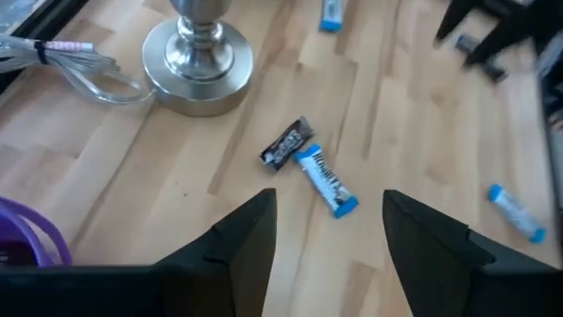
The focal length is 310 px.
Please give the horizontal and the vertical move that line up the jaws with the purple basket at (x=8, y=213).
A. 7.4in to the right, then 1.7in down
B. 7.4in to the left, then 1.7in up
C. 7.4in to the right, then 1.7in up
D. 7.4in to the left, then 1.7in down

D

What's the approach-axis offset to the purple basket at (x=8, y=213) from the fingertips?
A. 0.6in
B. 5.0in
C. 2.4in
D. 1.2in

C

